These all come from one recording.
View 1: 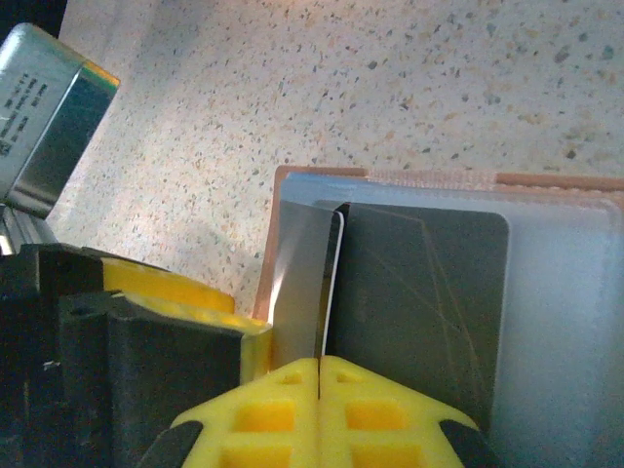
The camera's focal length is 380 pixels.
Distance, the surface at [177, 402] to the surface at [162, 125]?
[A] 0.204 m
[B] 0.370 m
A

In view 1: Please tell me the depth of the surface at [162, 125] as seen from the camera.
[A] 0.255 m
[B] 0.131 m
A

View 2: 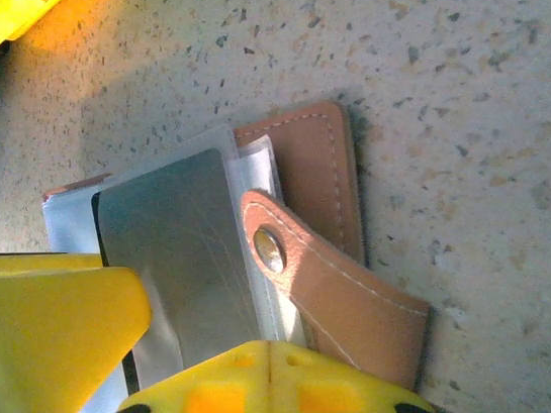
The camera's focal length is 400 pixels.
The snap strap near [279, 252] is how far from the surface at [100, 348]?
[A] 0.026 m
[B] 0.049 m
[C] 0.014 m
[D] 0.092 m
B

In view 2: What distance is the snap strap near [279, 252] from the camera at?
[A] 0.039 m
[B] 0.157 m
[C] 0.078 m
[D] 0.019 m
C

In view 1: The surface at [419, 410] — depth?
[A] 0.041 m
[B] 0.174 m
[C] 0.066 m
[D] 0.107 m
C

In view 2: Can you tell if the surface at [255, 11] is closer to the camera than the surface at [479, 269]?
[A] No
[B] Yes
A

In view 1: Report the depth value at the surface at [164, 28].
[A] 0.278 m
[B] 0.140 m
A

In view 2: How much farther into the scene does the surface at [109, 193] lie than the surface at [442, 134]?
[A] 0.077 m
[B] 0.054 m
B

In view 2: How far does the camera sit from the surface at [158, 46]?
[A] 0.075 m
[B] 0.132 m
B

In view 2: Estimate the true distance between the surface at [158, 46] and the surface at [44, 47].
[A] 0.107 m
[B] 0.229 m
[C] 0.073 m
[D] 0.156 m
A

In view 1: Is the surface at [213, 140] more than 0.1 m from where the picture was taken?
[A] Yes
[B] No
A

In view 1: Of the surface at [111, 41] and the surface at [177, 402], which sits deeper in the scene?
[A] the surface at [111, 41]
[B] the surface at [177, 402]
A

